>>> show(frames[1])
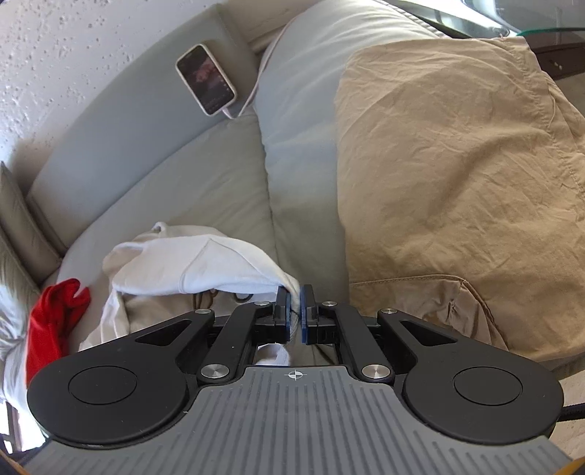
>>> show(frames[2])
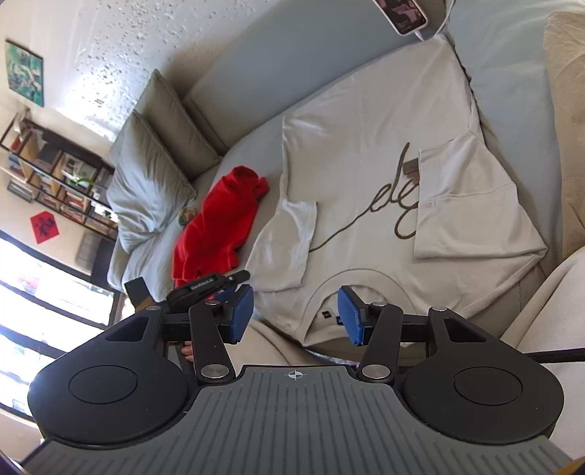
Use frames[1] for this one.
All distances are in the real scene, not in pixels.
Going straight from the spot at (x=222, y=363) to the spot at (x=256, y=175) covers 13.2 in.
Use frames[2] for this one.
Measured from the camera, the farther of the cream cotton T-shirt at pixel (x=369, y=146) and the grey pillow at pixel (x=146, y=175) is the grey pillow.
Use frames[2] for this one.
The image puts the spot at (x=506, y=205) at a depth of 8.6 in.
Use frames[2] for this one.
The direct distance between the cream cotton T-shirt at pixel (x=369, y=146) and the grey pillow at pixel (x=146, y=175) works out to 35.7 in.
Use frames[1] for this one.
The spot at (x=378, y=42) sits 10.2 in from the camera.
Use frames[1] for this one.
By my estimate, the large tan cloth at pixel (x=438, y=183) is 5.2 in from the camera.
